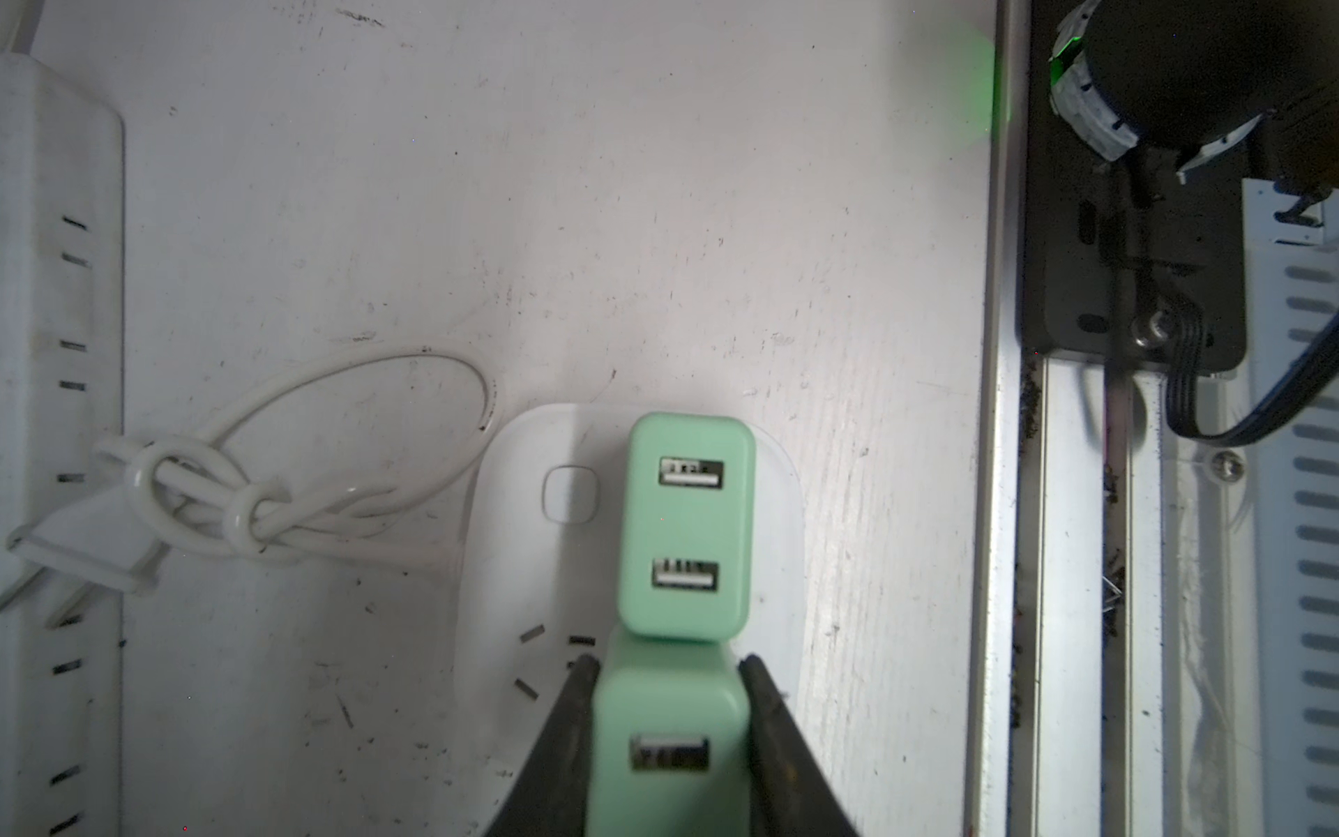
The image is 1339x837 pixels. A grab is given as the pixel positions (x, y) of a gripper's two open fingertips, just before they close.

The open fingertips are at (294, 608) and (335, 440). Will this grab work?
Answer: Yes

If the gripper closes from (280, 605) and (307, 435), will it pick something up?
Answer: Yes

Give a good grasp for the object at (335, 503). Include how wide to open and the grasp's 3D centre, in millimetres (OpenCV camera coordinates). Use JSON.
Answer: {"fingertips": [[280, 601], [328, 442]], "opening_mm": 51, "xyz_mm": [-124, 36, 161]}

